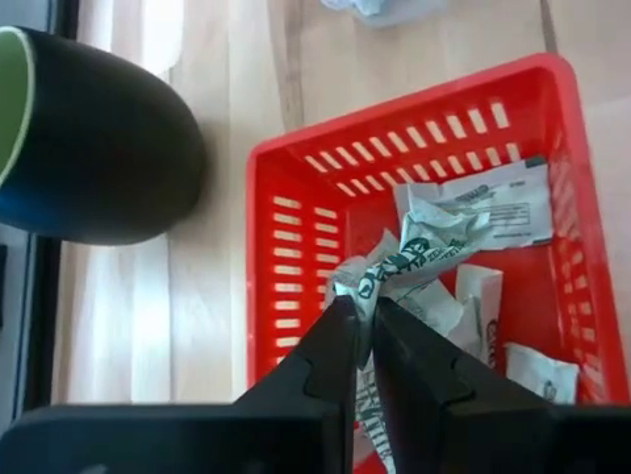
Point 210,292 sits 24.7 centimetres from the camera.
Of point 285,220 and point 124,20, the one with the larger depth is point 124,20.
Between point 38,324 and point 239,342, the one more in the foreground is point 239,342.
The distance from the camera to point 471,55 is 18.4 centimetres.
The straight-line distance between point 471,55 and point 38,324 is 34.4 centimetres.
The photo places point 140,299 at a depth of 28.1 centimetres.
